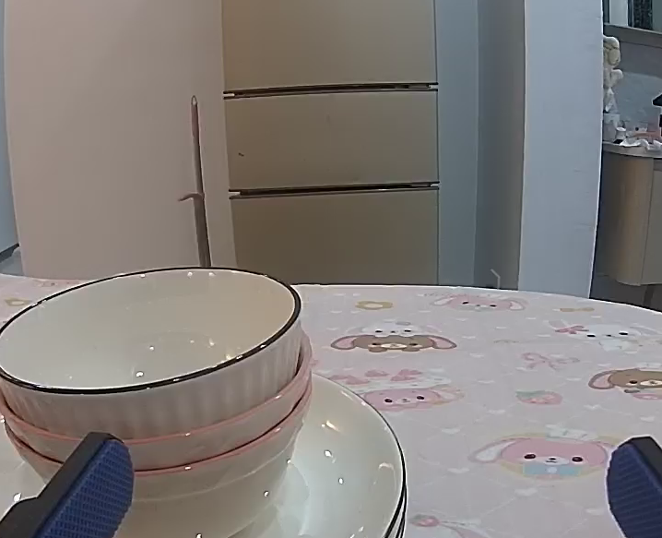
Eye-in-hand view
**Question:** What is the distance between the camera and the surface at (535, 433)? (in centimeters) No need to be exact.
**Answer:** About 31 cm.

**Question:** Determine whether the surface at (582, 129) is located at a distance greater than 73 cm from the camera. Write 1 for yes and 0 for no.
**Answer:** 1

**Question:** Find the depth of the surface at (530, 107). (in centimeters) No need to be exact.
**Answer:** It's about 139 cm away.

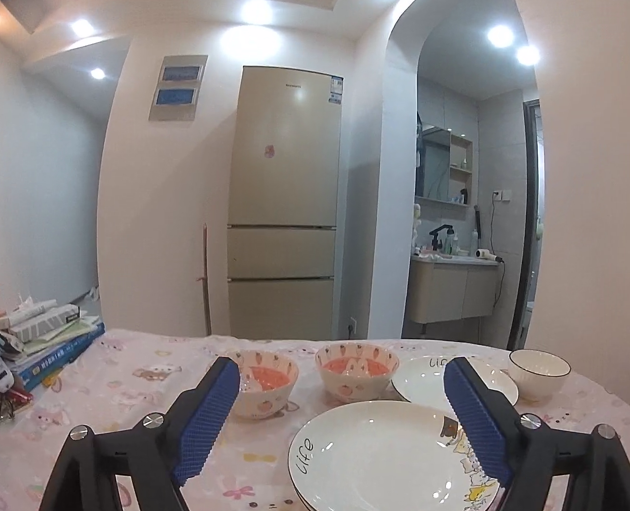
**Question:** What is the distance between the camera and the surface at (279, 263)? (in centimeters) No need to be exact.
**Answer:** About 138 cm.

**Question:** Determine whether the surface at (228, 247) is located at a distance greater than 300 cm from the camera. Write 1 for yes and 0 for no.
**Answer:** 0

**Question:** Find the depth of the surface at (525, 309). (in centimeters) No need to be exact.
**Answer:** It's about 191 cm away.

